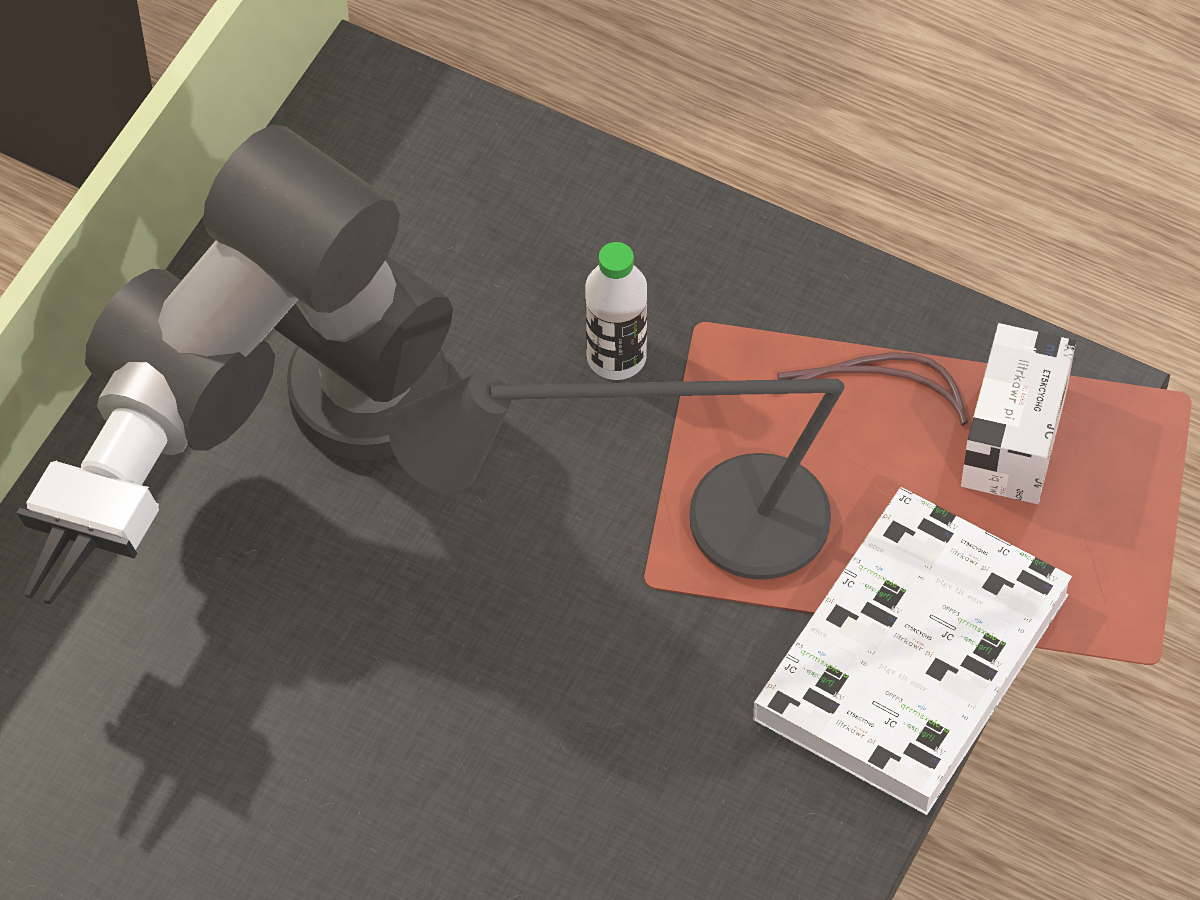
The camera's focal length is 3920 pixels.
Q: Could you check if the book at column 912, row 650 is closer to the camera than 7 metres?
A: yes
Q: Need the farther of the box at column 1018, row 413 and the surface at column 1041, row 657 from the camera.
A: the surface at column 1041, row 657
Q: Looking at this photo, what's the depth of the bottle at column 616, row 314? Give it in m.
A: approximately 3.44 metres
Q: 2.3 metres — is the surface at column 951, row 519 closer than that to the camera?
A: no
